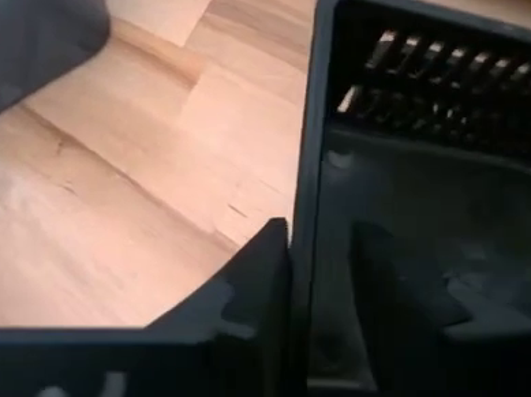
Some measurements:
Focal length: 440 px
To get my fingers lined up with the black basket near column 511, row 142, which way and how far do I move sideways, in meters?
right by 0.078
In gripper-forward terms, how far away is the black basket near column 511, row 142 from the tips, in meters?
0.067
